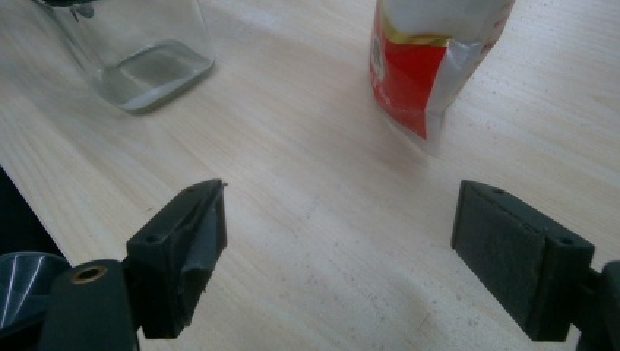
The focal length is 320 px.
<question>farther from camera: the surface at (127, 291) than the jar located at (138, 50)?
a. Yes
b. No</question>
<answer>b. No</answer>
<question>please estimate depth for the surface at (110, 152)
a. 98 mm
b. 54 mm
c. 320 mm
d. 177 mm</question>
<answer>d. 177 mm</answer>
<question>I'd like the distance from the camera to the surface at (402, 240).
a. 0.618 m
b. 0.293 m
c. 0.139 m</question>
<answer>c. 0.139 m</answer>
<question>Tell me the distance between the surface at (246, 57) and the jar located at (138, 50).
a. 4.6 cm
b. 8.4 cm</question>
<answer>b. 8.4 cm</answer>
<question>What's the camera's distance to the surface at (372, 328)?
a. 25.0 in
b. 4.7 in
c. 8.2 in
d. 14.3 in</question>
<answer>b. 4.7 in</answer>
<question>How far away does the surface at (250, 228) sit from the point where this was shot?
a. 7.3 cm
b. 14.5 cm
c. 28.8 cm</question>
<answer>b. 14.5 cm</answer>
